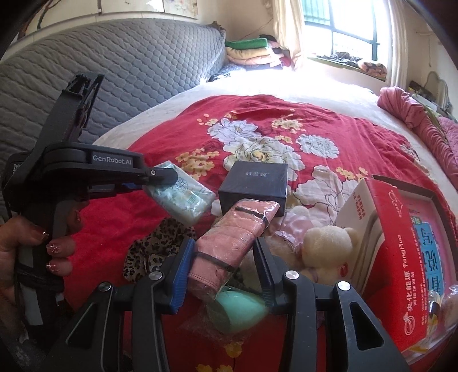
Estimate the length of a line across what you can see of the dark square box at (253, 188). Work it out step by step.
Physical size: about 7.1 cm
Edge pixels: (220, 187), (286, 190)
Size in pixels = sqrt((286 - 220)^2 + (190 - 187)^2) = 66 px
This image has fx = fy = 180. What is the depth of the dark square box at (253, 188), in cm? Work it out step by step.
Depth = focal length * physical size / size in pixels = 180 * 7.1 / 66 = 19.4 cm
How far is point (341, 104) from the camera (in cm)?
60.5
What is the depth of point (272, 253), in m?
0.15
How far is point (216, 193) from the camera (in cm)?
27.7
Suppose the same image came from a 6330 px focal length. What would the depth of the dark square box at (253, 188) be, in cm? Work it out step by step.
Depth = focal length * physical size / size in pixels = 6330 * 7.1 / 66 = 681.0 cm
